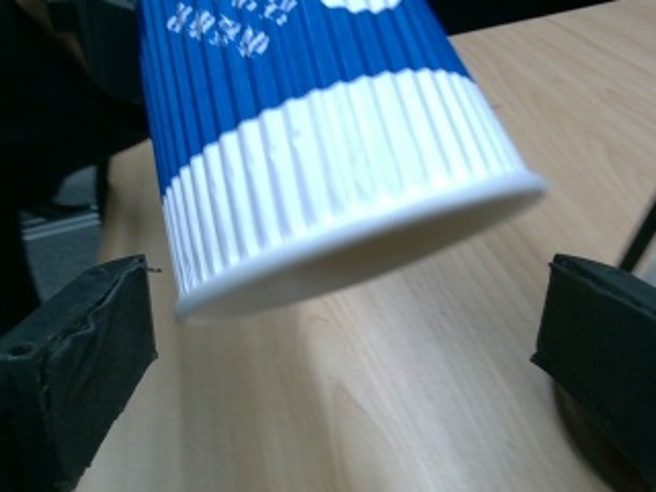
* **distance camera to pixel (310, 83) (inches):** 2.6
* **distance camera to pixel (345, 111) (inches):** 2.6
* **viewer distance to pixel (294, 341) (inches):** 9.1
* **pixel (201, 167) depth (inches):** 2.8
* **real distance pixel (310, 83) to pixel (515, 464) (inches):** 7.1
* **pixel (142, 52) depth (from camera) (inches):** 3.4
